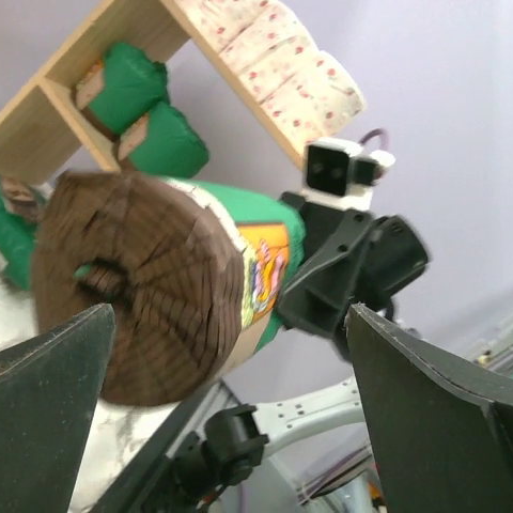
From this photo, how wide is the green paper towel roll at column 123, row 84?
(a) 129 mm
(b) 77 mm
a

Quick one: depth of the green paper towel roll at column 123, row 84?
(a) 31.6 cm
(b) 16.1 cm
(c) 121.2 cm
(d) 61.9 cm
d

